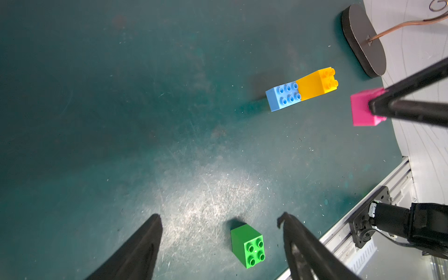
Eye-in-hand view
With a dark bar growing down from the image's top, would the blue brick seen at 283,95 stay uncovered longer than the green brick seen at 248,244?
No
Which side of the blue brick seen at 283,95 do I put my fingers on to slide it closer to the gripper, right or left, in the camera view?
Right
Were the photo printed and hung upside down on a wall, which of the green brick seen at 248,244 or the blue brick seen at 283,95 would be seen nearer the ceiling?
The green brick
